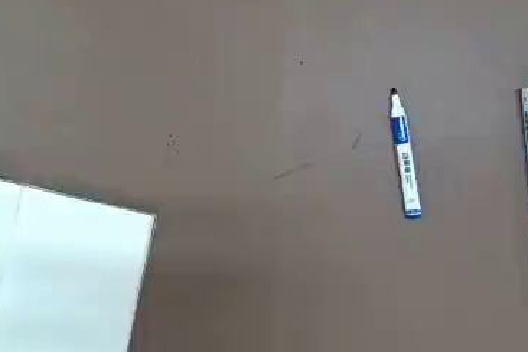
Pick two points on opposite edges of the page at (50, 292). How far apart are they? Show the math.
True size ≈ 13.8 cm
Edges: (2, 282), (133, 310)
Apparent size = √((133 − 2)² + (310 − 282)²) = 134 px
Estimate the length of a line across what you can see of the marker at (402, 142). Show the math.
True size ≈ 13.7 cm
Edges: (394, 88), (414, 218)
Apparent size = √((414 − 394)² + (218 − 88)²) = 132 px
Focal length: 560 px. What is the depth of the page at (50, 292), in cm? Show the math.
Depth = focal length × true size / apparent size = 560 × 13.8 / 134 = 57.7 cm
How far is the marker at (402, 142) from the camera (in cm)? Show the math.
Depth = focal length × true size / apparent size = 560 × 13.7 / 132 = 58.1 cm
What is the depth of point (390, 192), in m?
0.592
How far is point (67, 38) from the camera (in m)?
0.569
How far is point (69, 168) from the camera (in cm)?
58.1
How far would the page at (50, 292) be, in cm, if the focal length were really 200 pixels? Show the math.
Depth = focal length × true size / apparent size = 200 × 13.8 / 134 = 20.6 cm
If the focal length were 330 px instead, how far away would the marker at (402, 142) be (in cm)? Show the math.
Depth = focal length × true size / apparent size = 330 × 13.7 / 132 = 34.2 cm
